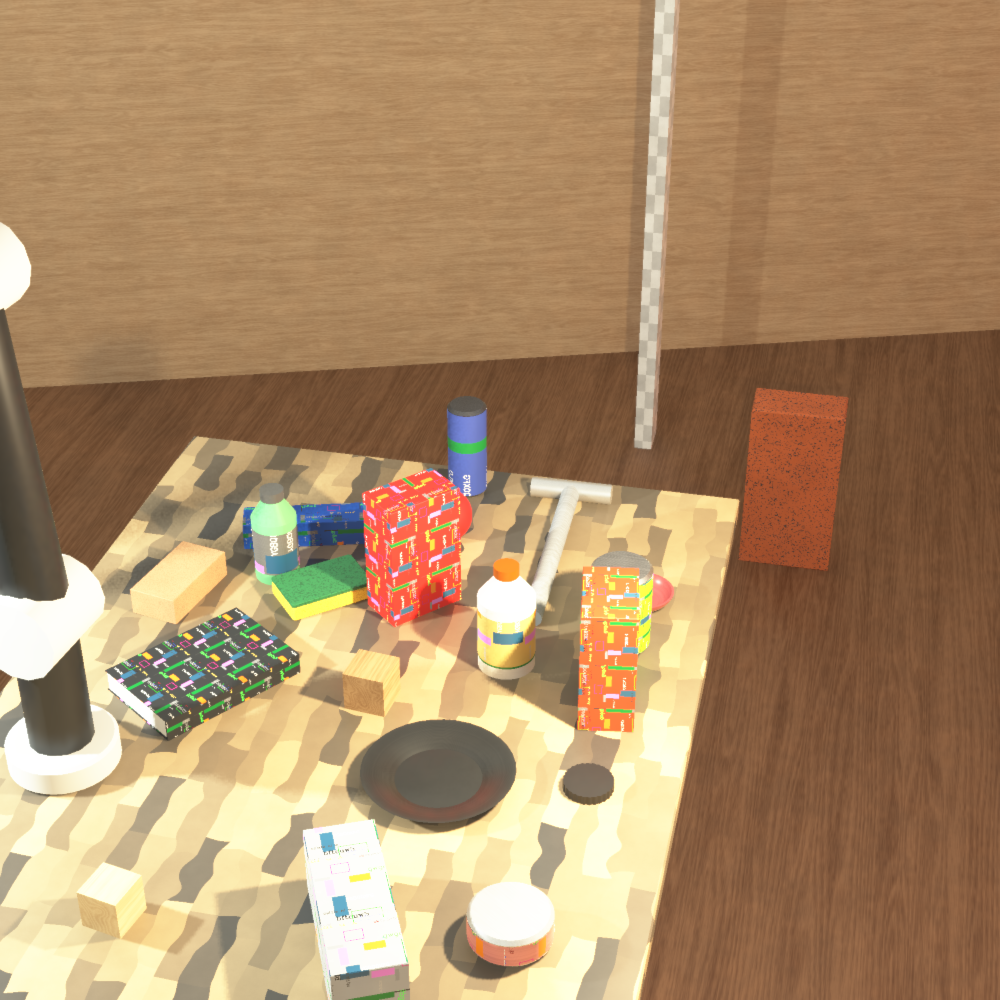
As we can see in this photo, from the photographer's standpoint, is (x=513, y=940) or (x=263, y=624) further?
(x=263, y=624)

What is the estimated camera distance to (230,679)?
1968mm

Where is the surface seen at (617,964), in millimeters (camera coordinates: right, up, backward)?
(112, -444, -1640)

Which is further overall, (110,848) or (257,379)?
(257,379)

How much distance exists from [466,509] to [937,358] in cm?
275.7

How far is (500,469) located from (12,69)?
1504 mm

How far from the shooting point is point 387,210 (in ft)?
14.418

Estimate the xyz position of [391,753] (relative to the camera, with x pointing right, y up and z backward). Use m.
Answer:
(-0.119, -0.279, -1.885)

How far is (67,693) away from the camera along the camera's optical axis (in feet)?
5.934

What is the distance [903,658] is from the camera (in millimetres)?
3530

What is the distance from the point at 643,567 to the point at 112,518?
2.241 meters

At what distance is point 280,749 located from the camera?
1907 millimetres

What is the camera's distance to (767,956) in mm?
2843

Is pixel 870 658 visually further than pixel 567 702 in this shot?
Yes

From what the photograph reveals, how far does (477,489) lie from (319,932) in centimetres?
85.8

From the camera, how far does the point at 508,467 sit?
4179 millimetres

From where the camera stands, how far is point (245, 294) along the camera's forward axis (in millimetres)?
4466
